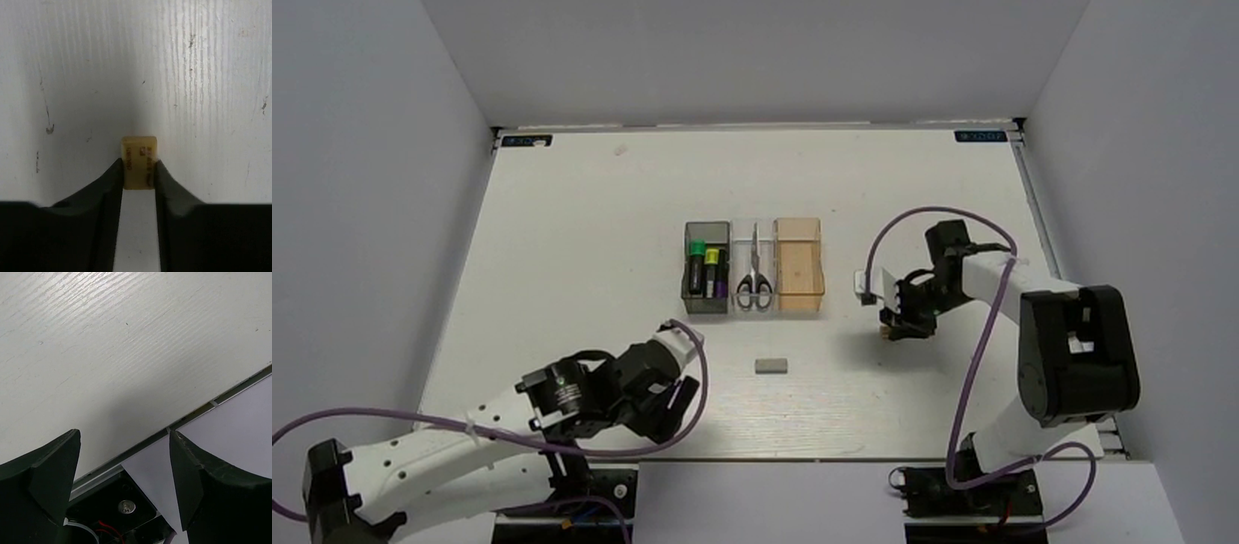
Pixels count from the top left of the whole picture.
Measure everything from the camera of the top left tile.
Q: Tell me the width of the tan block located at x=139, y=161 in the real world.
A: 2.0 cm
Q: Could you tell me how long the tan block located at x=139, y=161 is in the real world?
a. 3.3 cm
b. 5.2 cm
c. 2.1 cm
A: a. 3.3 cm
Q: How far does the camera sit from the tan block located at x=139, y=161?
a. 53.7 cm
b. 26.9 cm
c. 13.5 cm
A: c. 13.5 cm
